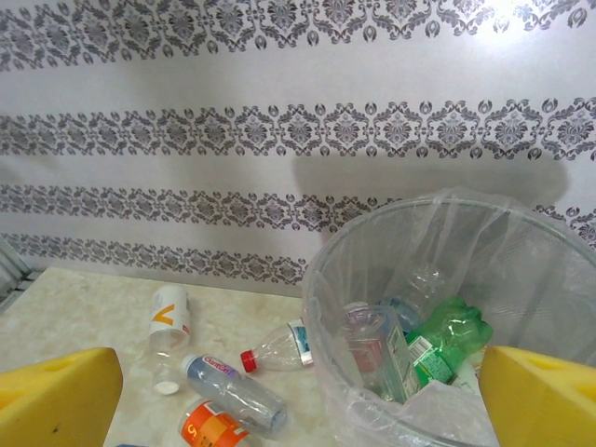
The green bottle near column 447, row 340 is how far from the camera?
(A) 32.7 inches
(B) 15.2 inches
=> B
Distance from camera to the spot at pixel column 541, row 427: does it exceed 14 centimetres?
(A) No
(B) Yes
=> A
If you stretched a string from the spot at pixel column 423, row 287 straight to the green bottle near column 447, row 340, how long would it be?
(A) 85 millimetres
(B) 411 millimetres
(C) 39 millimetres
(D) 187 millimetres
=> A
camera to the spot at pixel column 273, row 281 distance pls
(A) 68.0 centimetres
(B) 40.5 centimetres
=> A
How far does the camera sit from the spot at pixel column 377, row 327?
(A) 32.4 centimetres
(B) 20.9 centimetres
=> A
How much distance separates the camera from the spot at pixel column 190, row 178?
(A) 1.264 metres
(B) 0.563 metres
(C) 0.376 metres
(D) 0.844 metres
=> B
